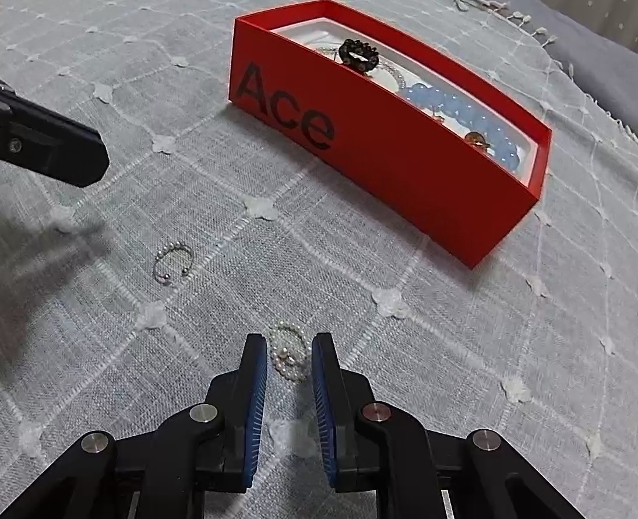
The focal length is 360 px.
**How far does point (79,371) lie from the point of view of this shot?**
It's about 10.6 cm away.

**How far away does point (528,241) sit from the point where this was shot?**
I'd estimate 20.2 cm.

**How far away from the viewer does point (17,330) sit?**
10.5 cm from the camera.

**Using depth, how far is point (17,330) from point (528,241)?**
Around 27.5 cm.

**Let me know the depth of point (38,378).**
Its depth is about 9.9 cm.

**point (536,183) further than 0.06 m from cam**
Yes.

